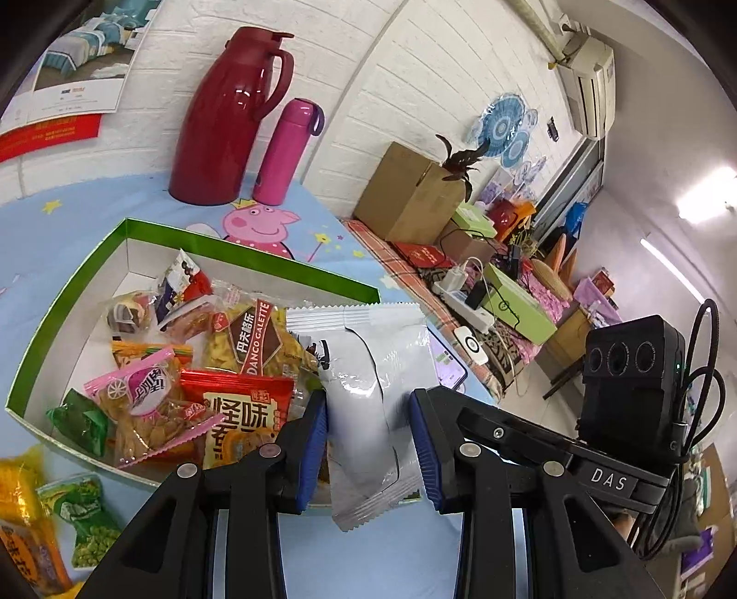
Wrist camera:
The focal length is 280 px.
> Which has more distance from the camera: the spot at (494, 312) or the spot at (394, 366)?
the spot at (494, 312)
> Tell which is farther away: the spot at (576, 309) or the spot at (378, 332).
the spot at (576, 309)
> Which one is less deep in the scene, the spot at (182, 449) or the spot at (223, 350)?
the spot at (182, 449)
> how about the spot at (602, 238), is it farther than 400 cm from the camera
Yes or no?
no
